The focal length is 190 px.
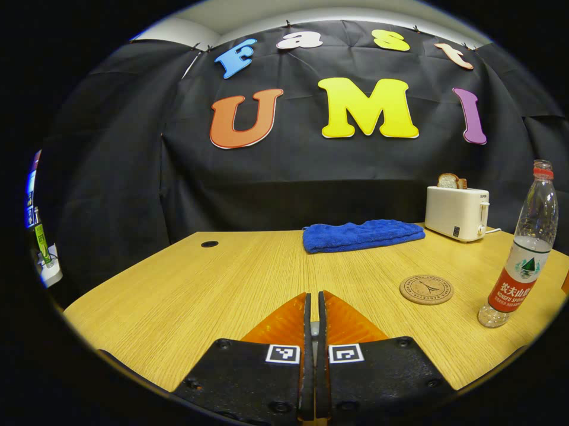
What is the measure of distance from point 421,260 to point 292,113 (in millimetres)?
647

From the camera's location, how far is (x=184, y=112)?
687mm

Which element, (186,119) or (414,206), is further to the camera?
(186,119)

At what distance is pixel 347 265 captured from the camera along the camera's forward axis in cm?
33.8

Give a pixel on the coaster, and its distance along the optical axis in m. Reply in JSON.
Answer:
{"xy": [425, 289], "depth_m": 0.197}

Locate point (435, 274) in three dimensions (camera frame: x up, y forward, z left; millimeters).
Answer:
(-123, 231, -253)

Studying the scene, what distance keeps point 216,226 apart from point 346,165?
548 millimetres

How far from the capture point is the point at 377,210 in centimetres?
56.2

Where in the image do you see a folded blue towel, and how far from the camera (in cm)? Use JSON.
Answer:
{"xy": [363, 235], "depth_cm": 42.7}

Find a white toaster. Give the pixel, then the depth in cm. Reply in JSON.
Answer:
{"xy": [456, 212], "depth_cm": 33.0}

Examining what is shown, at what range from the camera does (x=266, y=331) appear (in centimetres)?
9.0

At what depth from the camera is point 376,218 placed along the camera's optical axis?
0.570 m

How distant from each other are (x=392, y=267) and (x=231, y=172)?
1.973 ft

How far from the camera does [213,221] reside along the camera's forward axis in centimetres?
72.2

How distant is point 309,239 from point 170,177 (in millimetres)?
691

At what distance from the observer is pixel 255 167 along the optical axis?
635mm

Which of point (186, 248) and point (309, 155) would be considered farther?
point (309, 155)

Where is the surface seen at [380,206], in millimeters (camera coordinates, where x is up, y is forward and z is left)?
(24, 556, -310)

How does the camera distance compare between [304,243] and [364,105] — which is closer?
[304,243]

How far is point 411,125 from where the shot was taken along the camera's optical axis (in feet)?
1.554
